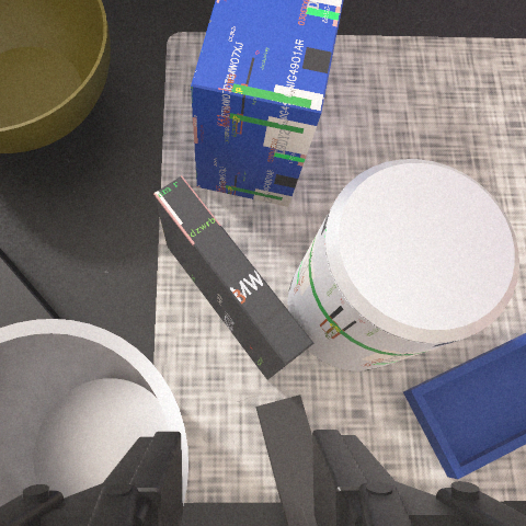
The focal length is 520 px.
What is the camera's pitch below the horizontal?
Around 72 deg.

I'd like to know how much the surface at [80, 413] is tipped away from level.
Around 0 deg.

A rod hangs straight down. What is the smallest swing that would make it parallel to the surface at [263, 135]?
Around 0 deg.

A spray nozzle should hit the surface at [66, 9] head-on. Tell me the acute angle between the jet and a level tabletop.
Around 27 deg.

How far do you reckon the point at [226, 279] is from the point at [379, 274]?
Around 6.5 centimeters.

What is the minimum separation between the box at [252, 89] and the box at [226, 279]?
Around 3.0 centimeters.

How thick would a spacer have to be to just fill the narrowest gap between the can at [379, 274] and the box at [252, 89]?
Around 3.3 centimeters.

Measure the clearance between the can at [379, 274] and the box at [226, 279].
Around 1.2 centimeters.

